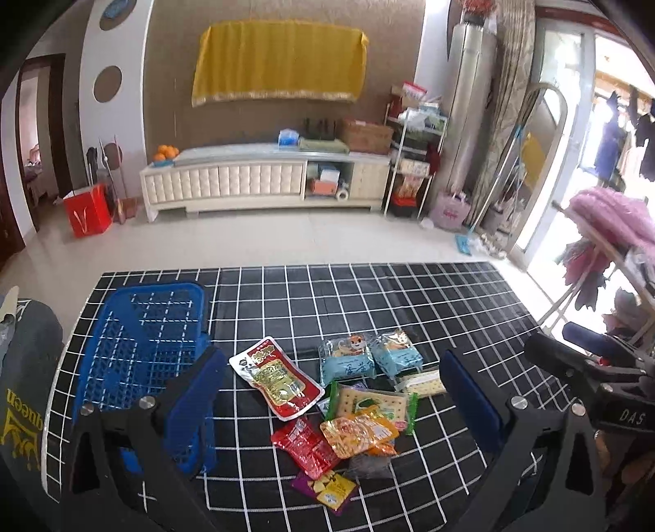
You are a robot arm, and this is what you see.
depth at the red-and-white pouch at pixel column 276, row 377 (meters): 0.35
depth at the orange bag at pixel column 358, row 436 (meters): 0.26
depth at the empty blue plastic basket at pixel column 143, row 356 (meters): 0.33
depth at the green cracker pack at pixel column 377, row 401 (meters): 0.32
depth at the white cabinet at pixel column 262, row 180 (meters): 1.48
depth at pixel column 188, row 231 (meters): 1.38
